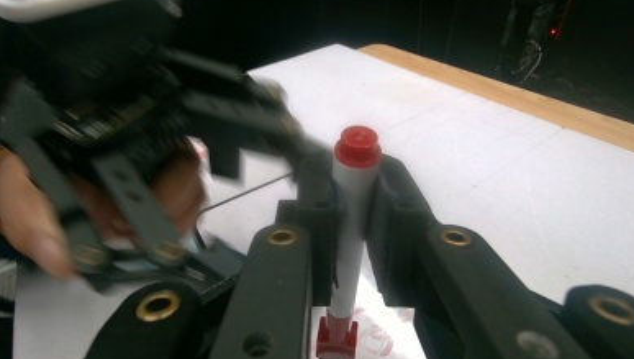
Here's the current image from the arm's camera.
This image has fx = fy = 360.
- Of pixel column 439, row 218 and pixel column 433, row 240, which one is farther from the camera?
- Pixel column 439, row 218
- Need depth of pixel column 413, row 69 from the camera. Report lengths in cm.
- 56.3 cm
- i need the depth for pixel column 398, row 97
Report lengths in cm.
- 45.3 cm
